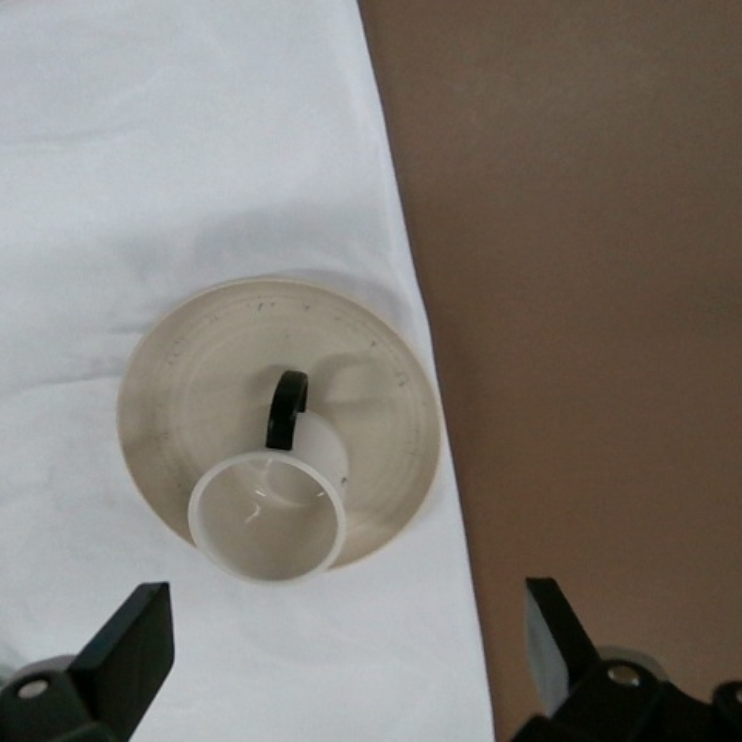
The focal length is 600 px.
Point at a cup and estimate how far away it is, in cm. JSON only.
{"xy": [266, 510], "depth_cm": 44.8}
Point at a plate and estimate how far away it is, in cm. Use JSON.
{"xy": [201, 377], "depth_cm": 42.2}
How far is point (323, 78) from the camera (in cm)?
36.1
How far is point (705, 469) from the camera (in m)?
0.443
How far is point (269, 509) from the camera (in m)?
0.449
